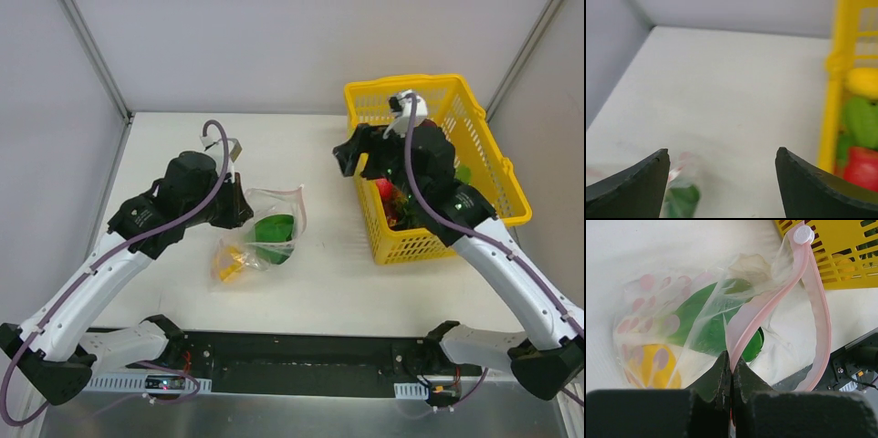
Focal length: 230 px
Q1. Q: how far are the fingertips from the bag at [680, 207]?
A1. 24.3cm.

